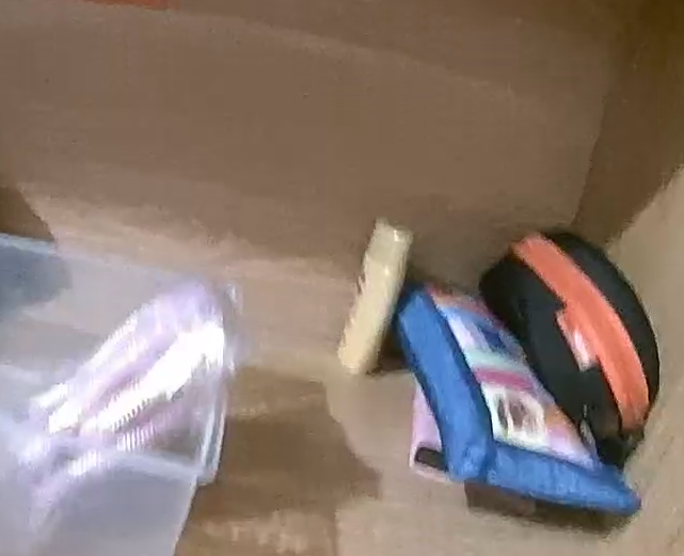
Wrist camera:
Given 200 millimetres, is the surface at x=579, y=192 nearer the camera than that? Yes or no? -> No
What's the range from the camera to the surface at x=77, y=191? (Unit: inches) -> Roughly 16.9 inches
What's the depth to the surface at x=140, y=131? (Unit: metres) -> Roughly 0.423 metres
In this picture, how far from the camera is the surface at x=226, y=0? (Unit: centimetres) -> Roughly 40.4 centimetres
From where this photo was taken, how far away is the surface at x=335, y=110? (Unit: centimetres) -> Roughly 43.9 centimetres
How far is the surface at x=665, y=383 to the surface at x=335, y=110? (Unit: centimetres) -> Roughly 26.7 centimetres
